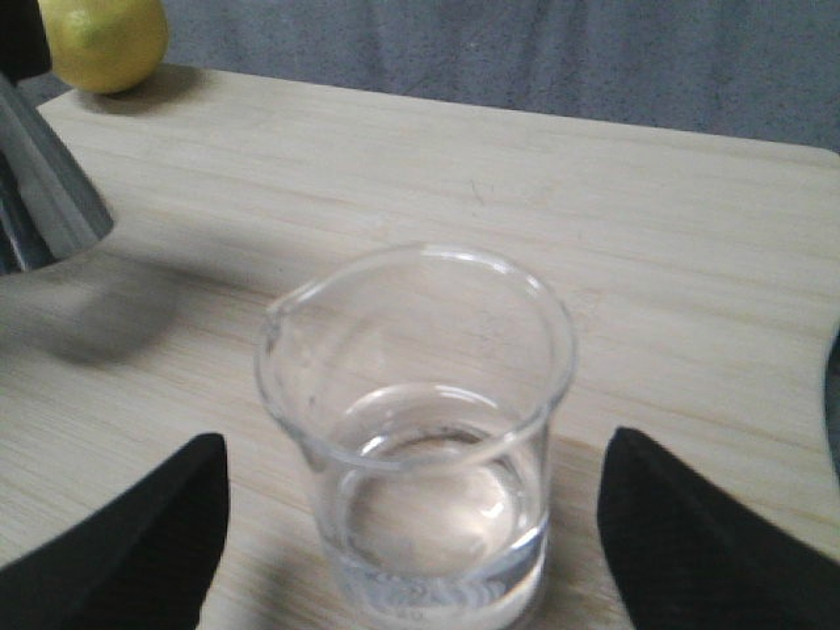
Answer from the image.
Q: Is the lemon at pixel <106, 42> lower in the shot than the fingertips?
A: no
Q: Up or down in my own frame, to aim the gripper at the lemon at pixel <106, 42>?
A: up
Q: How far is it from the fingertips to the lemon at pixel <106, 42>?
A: around 28 cm
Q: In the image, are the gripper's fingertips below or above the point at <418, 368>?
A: below
